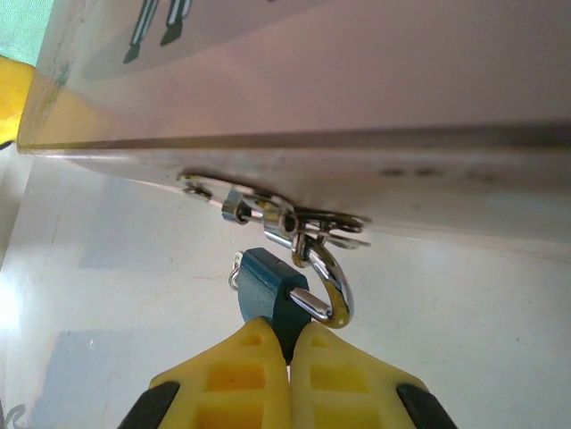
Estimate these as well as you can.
(1) Could you tell me how far apart the pink picture box at x=356, y=80 and the spot at x=211, y=383 really are in inches?
Solution: I get 2.4 inches.
(2) Work out how far the pink picture box at x=356, y=80 is from the camera's viewpoint. Give it in inches.
Solution: Depth: 1.1 inches.
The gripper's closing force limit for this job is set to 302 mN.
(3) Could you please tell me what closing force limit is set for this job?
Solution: The closing force limit is set to 302 mN.
(4) The spot at x=155, y=317 and the small blue padlock at x=268, y=283: which of them is farther from the lens?
Solution: Probably the spot at x=155, y=317.
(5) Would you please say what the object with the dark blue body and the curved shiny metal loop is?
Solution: A padlock
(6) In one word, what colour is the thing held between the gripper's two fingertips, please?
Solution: Blue
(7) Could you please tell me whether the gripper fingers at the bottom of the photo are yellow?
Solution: Yes, the gripper fingers are yellow.
(8) Quick one: depth of the metal hasp at x=289, y=218 in inches?
Solution: The depth is 2.1 inches.
